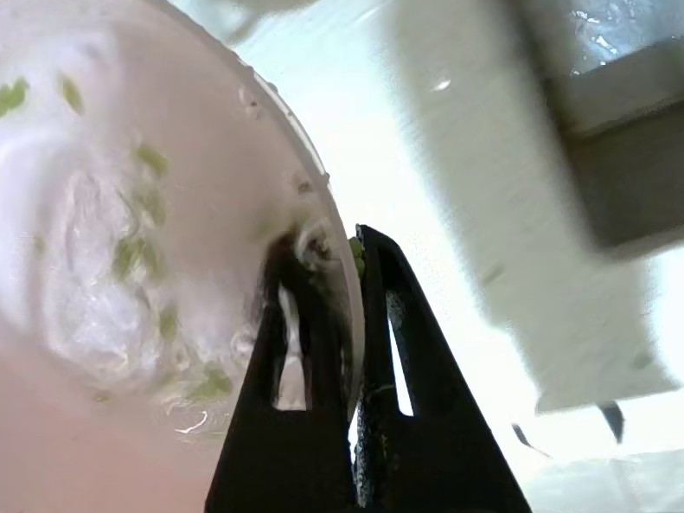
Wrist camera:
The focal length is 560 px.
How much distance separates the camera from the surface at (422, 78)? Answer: 33.0 cm
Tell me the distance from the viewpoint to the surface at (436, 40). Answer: 32.2 cm
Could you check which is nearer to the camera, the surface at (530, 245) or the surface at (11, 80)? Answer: The surface at (11, 80)
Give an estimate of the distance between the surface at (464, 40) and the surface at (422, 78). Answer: 3.0 cm
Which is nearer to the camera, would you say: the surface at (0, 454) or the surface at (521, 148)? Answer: The surface at (0, 454)
